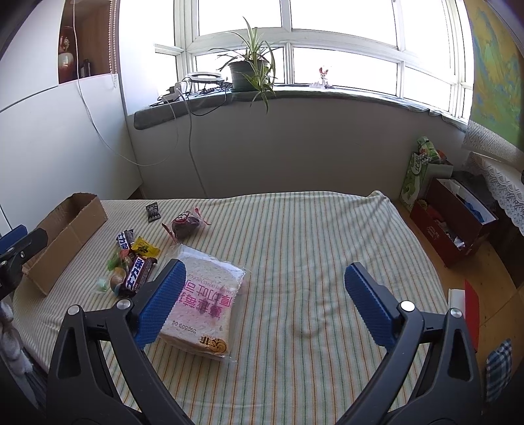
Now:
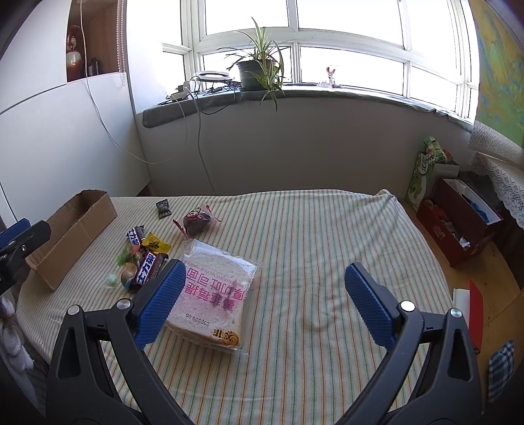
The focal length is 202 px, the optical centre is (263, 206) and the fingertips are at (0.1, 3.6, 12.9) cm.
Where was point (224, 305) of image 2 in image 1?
[211, 312]
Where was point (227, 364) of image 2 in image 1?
[216, 371]
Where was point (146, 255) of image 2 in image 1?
[135, 260]
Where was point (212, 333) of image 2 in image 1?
[199, 340]
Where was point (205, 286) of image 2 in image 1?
[192, 292]
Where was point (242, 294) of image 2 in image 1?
[230, 300]
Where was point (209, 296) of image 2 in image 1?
[195, 302]
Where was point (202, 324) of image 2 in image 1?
[189, 331]
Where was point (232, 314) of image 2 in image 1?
[219, 320]
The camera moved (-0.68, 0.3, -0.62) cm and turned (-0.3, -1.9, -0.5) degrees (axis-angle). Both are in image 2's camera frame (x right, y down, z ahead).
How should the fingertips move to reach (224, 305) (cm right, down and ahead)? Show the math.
Match in image 1: (211, 312)
Lens distortion: too large to triangulate
Depth by eye ≈ 17.9 cm
Right of the camera ≈ -3.9 cm
Down from the camera ≈ 9.8 cm
Offset = (right, down, depth) - fingertips = (-3.9, 9.8, 17.9) - (0.1, 3.6, 12.9) = (-4.0, 6.2, 5.0) cm
Between the fingers? no
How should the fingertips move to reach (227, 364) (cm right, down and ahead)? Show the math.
Match in image 1: (216, 371)
Lens distortion: too large to triangulate
Depth by eye ≈ 15.4 cm
Right of the camera ≈ -3.7 cm
Down from the camera ≈ 15.9 cm
Offset = (right, down, depth) - fingertips = (-3.7, 15.9, 15.4) - (0.1, 3.6, 12.9) = (-3.8, 12.3, 2.5) cm
Between the fingers? no
